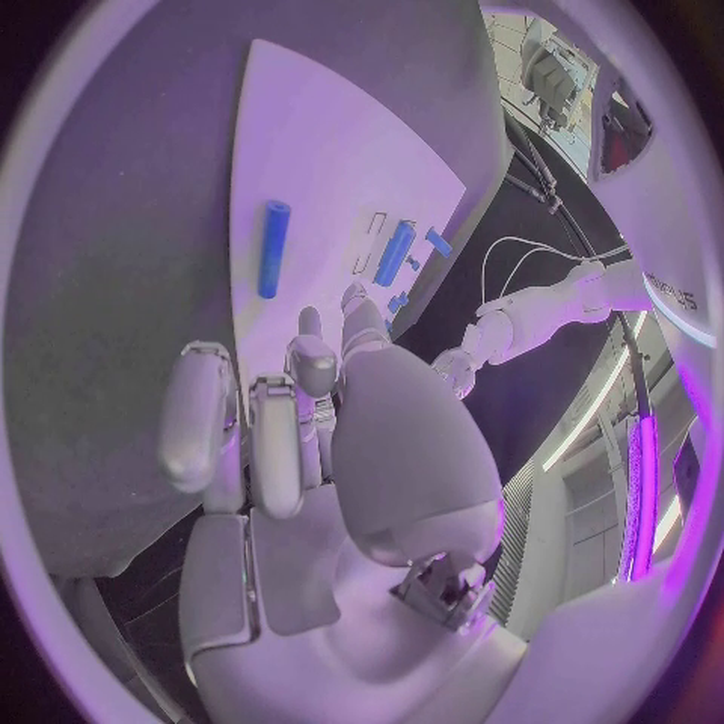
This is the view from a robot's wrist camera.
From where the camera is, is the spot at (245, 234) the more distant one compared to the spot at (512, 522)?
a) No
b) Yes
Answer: a) No
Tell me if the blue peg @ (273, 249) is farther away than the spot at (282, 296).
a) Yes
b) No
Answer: b) No
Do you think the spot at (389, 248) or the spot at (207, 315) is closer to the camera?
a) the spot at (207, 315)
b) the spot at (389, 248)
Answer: a) the spot at (207, 315)
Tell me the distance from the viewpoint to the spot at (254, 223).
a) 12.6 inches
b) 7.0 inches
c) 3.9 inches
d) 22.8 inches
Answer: c) 3.9 inches
